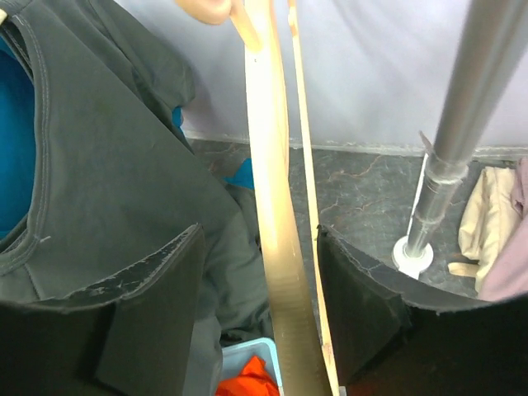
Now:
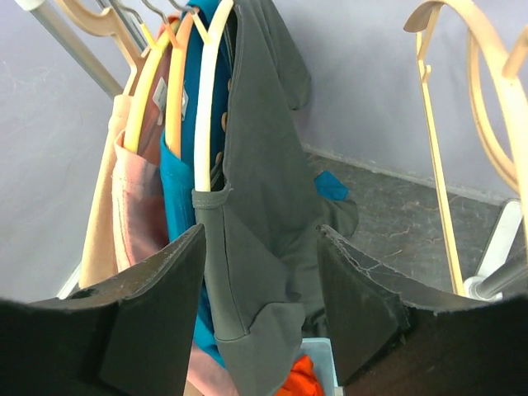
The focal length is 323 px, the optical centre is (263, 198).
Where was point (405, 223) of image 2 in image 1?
[333, 195]
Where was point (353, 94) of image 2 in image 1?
[240, 76]
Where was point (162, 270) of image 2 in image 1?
on the gripper
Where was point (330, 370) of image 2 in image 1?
[282, 365]
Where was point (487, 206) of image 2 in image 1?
[409, 160]
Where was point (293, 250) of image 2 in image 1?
[219, 253]
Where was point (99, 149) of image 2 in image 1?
hidden
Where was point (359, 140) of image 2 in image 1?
hidden
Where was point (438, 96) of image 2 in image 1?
[319, 60]
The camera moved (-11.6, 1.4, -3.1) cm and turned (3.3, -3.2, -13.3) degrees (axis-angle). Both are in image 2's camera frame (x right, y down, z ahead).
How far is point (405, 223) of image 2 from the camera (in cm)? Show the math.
In image 1: (333, 195)
Lens distortion: small
Without the rotation = (333, 195) rotated by (-3.3, 3.2, 13.3) degrees = (349, 232)
Shift in x = 349 - 405 = -56 px
Pixels from centre = 349 - 263 = 86 px
Depth = (focal length * move right - pixels from centre * move ahead) / shift = (323 * (-11.6) - 86 * (-3.1)) / (-56) = (-3746.8 - (-266.6)) / (-56) = -3480.2 / (-56) = 62.1 cm
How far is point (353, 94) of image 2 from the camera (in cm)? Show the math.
In image 1: (240, 76)
Lens distortion: small
Without the rotation = (240, 76) rotated by (-3.3, 3.2, 13.3) degrees = (284, 97)
Shift in x = 284 - 353 = -69 px
Pixels from centre = 284 - 263 = 21 px
Depth = (focal length * move right - pixels from centre * move ahead) / shift = (323 * (-11.6) - 21 * (-3.1)) / (-69) = (-3746.8 - (-65.1)) / (-69) = -3681.7 / (-69) = 53.4 cm
